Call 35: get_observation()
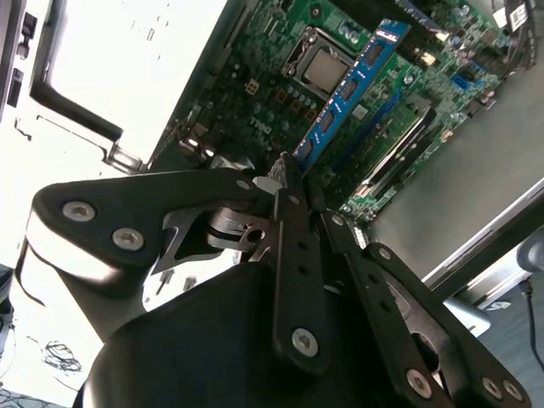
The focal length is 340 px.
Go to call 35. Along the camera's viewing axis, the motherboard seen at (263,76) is 13 in out.
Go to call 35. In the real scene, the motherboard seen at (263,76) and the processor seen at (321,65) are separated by 2 in, point to point.
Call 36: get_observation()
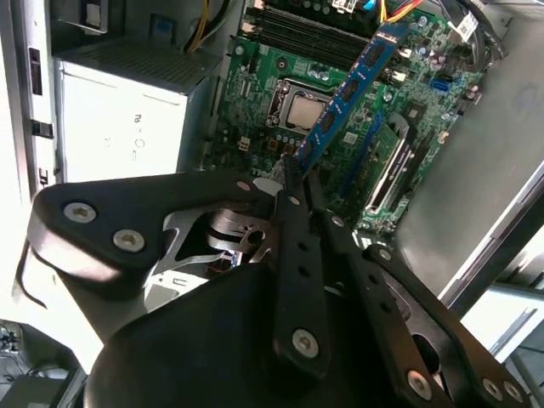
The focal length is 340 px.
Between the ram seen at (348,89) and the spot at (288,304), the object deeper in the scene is the ram seen at (348,89).
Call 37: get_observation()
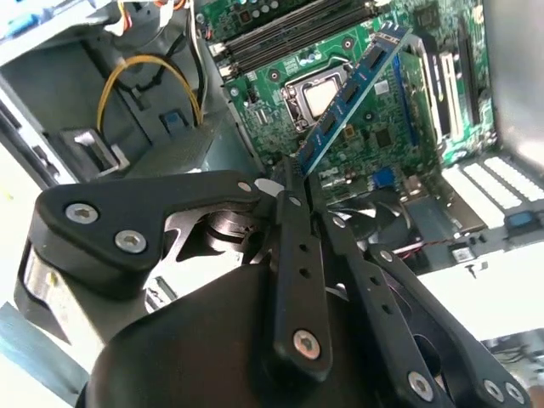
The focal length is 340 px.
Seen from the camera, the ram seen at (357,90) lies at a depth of 6 in.
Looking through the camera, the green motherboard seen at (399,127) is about 14 in away.
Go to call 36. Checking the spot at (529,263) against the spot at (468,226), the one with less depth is the spot at (468,226).
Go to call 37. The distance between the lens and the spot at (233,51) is 12 in.
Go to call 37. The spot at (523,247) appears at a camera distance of 10 in.
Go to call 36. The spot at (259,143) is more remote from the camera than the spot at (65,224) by 12 in.
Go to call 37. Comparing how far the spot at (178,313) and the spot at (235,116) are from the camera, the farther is the spot at (235,116).
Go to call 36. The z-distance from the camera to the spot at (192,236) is 4 in.
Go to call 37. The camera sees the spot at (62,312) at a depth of 3 in.
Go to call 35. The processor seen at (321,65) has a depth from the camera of 13 in.
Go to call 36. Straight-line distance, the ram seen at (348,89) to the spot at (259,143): 9 in.
